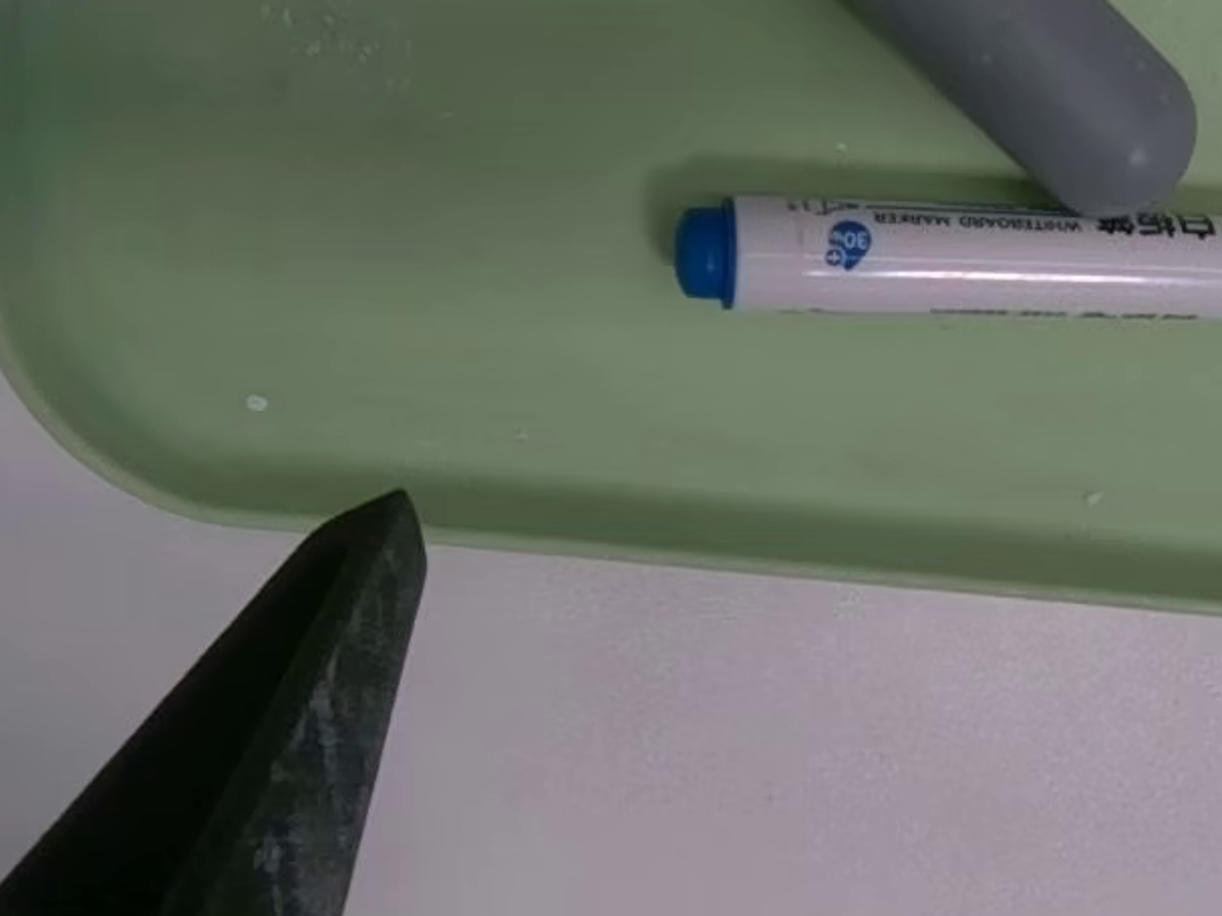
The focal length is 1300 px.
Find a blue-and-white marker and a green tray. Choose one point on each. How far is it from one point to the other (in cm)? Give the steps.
Blue-and-white marker: at (1043, 258), depth ≈ 18.8 cm
Green tray: at (321, 151), depth ≈ 18.2 cm
Gap in the image plane ≈ 10.4 cm
Depth gap = 18.8 - 18.2 = 0.6 cm
Distance = √(gap in the image plane² + depth gap²) = √(10.4² + 0.6²) = 10.4 cm
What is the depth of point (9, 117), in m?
0.17
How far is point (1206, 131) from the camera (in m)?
0.20
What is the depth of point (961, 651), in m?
0.23
